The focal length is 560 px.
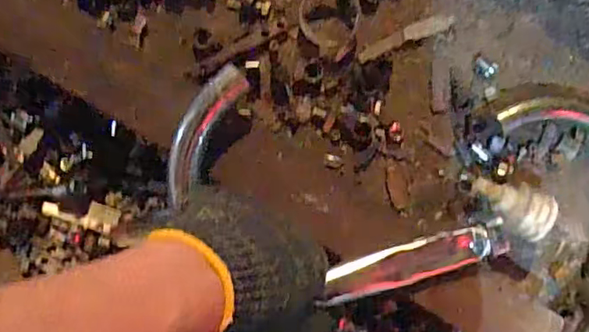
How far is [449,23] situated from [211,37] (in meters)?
0.191

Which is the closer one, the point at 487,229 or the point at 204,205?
the point at 204,205

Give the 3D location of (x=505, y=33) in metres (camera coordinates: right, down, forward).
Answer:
(0.174, -0.109, 0.457)

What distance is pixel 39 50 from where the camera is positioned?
42.5 centimetres

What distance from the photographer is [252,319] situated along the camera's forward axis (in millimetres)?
434

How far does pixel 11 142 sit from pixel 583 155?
17.85 inches

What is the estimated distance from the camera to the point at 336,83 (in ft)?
1.471

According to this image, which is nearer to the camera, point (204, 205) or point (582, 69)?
point (204, 205)

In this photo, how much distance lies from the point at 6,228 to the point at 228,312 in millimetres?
210

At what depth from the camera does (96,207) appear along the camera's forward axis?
0.431 m

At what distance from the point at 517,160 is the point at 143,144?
0.993ft

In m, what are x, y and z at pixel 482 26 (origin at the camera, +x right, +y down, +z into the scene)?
(0.154, -0.114, 0.455)

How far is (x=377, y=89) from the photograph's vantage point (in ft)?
1.481

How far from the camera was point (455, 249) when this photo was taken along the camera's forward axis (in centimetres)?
41.2

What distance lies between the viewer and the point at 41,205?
16.84 inches

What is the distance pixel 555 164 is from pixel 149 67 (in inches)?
13.45

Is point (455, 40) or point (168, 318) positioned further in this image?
point (455, 40)

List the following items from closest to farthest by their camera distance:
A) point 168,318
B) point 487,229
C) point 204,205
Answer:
point 168,318 < point 204,205 < point 487,229

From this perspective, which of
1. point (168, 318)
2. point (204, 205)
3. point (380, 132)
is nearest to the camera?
point (168, 318)

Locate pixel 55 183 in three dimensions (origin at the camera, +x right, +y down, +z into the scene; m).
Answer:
(-0.177, 0.013, 0.428)

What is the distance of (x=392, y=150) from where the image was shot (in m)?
0.455

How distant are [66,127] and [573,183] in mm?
412

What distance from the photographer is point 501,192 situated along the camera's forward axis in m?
0.439
